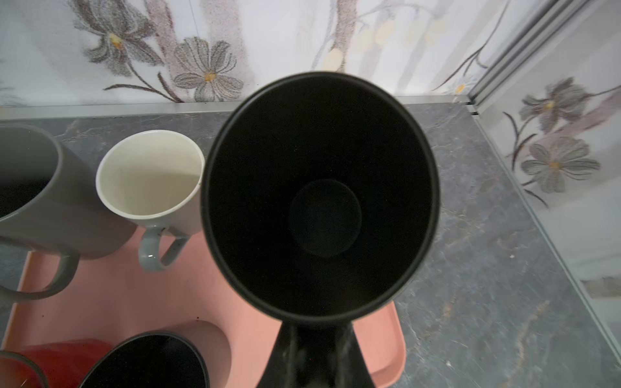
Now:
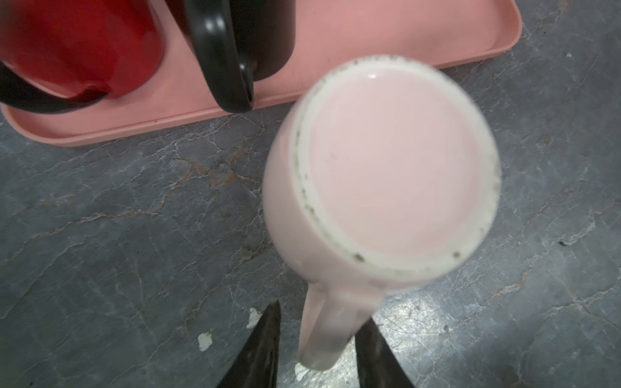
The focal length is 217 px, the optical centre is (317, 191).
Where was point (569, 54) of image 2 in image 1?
[448, 363]
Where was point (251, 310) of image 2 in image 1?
out of view
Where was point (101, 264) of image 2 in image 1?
out of view
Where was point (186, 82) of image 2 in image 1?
out of view
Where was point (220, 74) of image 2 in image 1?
moved
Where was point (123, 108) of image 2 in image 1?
out of view
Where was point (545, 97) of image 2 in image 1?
out of view
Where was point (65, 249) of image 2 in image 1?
out of view
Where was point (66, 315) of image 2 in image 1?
out of view
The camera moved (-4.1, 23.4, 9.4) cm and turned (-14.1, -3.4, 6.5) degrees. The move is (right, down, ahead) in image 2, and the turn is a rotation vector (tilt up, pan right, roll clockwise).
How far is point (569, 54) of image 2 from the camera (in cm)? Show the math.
Same point in image 1: (448, 363)
Lens distortion: small, but non-square pixels can throw off triangulation
Depth: about 20.6 cm
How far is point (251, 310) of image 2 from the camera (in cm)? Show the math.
Same point in image 1: out of view, so can't triangulate
Depth: about 13.4 cm
